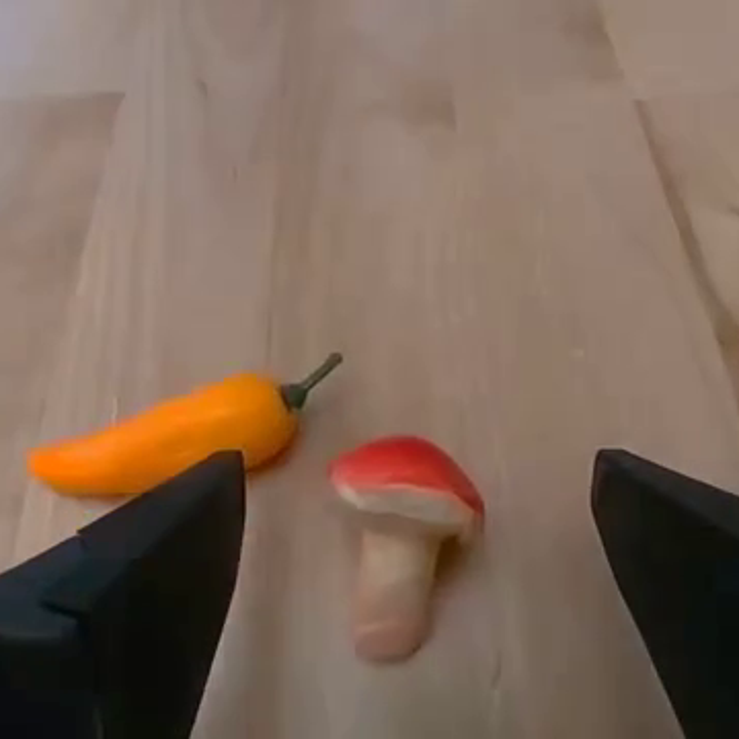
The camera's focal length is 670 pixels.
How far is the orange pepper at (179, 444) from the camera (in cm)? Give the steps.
Actual size ≈ 4.9 cm
Endpoints: (57, 490), (304, 399)
Size in the image = √((304 − 57)² + (490 − 399)²) = 263 px
Distance = focal length × actual size / size in the image = 670 × 4.9 / 263 = 12.5 cm
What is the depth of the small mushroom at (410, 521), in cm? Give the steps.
Actual size ≈ 3.2 cm
Endpoints: (399, 436), (426, 629)
Size in the image = √((426 − 399)² + (629 − 436)²) = 195 px
Distance = focal length × actual size / size in the image = 670 × 3.2 / 195 = 11.0 cm
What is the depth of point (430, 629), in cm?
11.2
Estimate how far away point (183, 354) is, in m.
0.14
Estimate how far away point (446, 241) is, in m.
0.15
